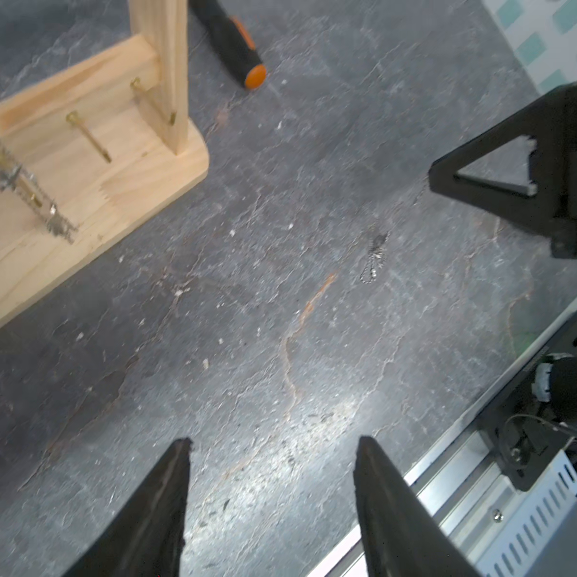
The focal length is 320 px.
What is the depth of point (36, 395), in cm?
21.0
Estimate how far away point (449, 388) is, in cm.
29.8
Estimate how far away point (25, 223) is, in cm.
22.0
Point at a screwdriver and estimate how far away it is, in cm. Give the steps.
Position in the image: (231, 41)
Edge pixels: (214, 49), (246, 30)
Span in pixels = √((246 - 214)² + (49 - 30)²) = 37 px
Actual span ≈ 3.2 cm
Distance = focal length · actual span / span in pixels = 320 · 3.2 / 37 = 27.7 cm
